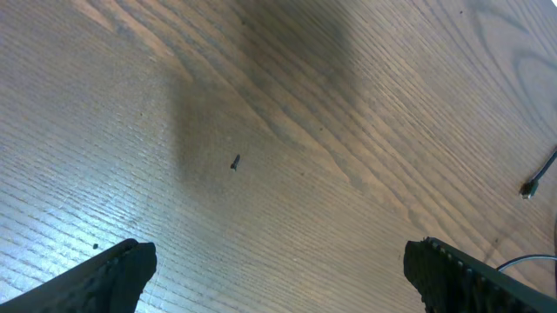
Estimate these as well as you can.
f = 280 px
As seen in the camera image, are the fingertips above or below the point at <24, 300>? The fingertips appear above the point at <24, 300> in the camera image.
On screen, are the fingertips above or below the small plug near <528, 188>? In the frame, the fingertips are below the small plug near <528, 188>.
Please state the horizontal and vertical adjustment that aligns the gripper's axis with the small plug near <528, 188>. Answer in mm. You'd move 314 millimeters to the right and 119 millimeters down.
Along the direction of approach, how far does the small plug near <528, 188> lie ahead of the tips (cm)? I'd say 23 centimeters.
